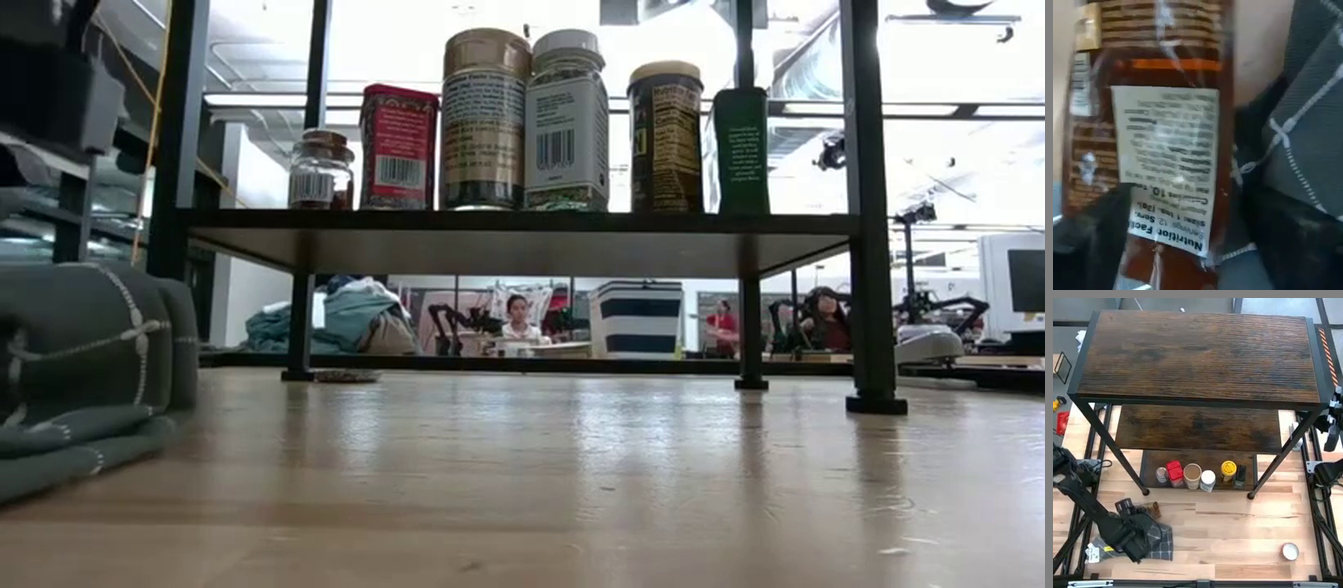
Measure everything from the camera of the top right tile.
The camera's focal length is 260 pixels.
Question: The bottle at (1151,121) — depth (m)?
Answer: ~0.100 m

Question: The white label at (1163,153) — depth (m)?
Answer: ~0.099 m

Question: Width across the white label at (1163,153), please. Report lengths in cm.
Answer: ~3.9 cm

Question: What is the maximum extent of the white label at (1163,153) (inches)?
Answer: ~2.4 in

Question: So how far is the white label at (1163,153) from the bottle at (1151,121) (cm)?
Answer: ~1.3 cm

